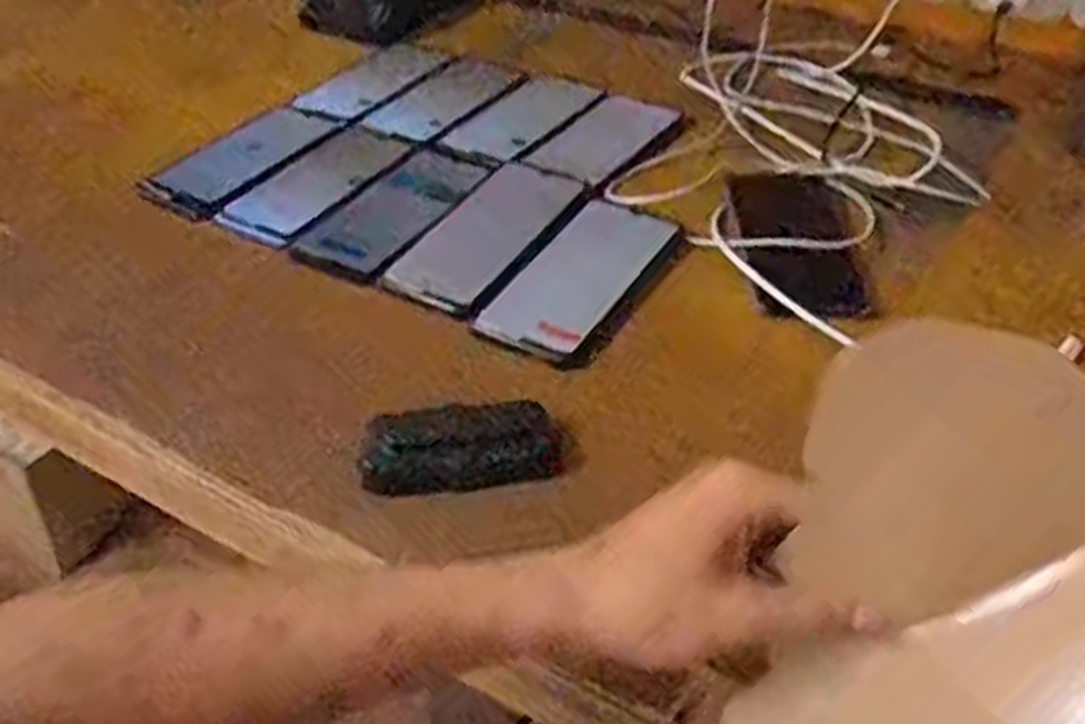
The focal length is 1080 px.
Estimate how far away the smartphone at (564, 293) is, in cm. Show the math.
Edge pixels: (642, 212), (524, 353)
True span across the view ≈ 12.3 cm
Apparent span = √((642 - 524)² + (353 - 212)²) = 184 px
Depth = focal length × true span / apparent span = 1080 × 12.3 / 184 = 72.2 cm
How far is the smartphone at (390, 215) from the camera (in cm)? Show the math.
Edge pixels: (323, 270), (466, 161)
True span across the view ≈ 13.3 cm
Apparent span = √((466 - 323)² + (270 - 161)²) = 180 px
Depth = focal length × true span / apparent span = 1080 × 13.3 / 180 = 79.8 cm
